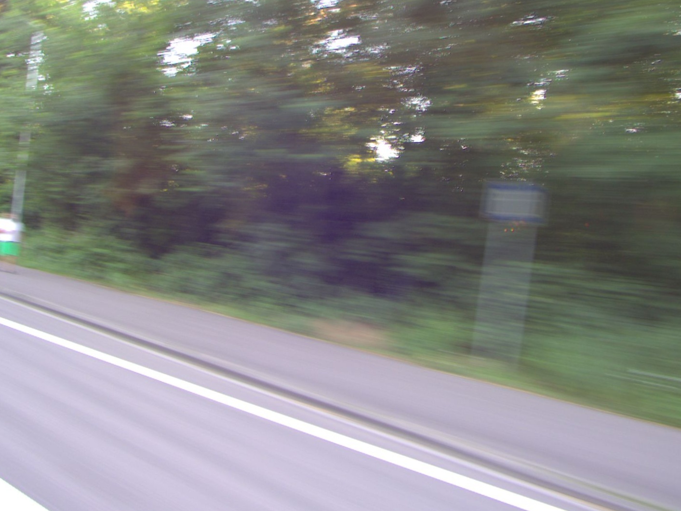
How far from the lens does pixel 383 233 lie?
10.0 meters

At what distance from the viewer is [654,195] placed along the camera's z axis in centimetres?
833

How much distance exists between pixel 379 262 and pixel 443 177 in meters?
2.23

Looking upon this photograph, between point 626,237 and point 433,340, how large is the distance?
13.4ft

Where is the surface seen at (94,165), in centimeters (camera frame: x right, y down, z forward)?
(-785, -276, 1457)

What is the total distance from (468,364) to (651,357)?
2574 mm

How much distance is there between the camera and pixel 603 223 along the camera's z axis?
27.6ft

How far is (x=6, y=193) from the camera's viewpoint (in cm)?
2442

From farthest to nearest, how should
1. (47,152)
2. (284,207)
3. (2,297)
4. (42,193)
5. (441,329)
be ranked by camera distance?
(42,193)
(47,152)
(284,207)
(2,297)
(441,329)

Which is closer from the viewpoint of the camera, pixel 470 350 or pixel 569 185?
pixel 569 185

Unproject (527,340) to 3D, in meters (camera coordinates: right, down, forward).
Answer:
(3.20, 1.40, 8.49)

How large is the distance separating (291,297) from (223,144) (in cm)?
358

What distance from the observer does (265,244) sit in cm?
1091

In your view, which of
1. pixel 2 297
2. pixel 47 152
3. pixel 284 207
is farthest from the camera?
pixel 47 152

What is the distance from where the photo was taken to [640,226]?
8.64 metres

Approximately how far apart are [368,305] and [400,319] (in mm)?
792

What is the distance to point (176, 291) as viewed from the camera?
12824 millimetres

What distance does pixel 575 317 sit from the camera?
27.3ft

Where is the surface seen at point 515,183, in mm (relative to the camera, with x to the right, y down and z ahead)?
(3021, -1208, 8619)

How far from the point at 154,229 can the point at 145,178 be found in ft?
5.24

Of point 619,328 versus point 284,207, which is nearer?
point 619,328

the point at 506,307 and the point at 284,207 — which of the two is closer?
the point at 506,307

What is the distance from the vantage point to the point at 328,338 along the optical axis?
30.8 feet
